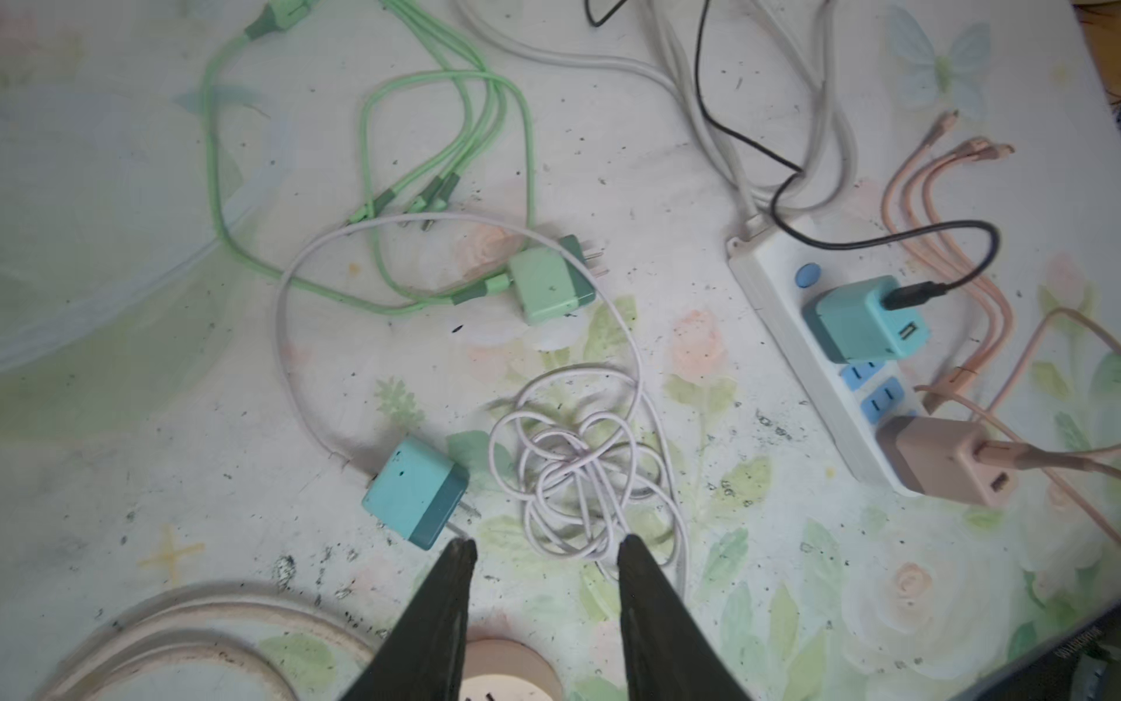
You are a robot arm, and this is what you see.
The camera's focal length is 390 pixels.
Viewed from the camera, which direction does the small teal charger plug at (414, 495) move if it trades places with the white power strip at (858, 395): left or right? right
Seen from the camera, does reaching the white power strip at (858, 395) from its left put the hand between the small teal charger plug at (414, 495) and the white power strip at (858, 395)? yes
